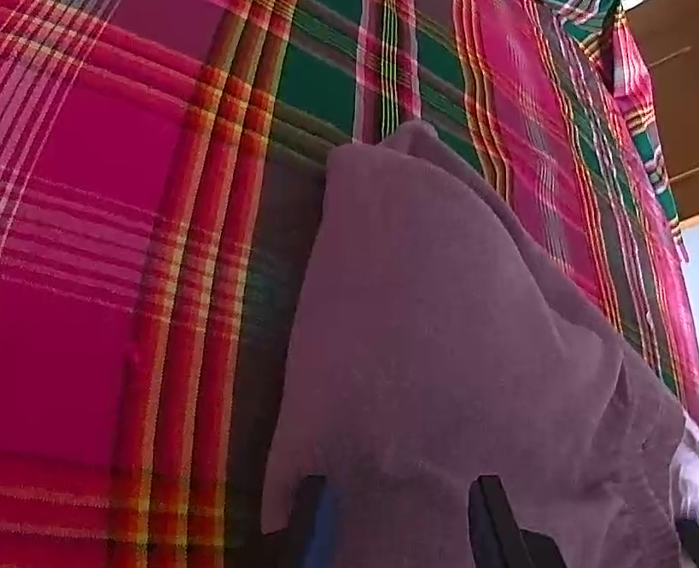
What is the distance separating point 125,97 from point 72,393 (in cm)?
9.1

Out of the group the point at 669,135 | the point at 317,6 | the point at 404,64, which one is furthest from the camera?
the point at 669,135

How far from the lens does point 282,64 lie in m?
0.197

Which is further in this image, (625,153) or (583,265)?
(625,153)

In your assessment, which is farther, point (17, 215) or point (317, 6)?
point (317, 6)

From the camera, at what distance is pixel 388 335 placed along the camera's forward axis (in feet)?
0.442

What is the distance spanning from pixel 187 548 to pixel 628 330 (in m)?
0.328

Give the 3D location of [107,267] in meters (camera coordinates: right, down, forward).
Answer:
(-0.063, -0.006, 0.127)

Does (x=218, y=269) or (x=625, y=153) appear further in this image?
(x=625, y=153)

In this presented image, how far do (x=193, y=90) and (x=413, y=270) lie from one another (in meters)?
0.097

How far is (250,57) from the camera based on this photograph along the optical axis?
7.35 inches

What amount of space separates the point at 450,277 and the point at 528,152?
0.201m

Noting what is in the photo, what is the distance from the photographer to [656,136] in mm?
587

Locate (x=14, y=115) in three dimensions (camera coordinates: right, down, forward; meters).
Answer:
(-0.095, -0.050, 0.121)

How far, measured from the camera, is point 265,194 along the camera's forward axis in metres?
0.169

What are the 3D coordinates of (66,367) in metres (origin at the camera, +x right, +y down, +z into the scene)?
(-0.068, 0.018, 0.112)

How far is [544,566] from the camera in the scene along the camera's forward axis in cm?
8.0

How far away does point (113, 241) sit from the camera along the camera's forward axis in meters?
0.130

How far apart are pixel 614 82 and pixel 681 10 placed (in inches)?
56.81

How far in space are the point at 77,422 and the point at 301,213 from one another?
0.325ft

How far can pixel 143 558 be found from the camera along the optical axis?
0.105 metres

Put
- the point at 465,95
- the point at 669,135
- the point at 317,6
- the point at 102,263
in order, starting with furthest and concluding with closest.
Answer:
1. the point at 669,135
2. the point at 465,95
3. the point at 317,6
4. the point at 102,263

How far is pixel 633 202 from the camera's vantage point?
460 millimetres
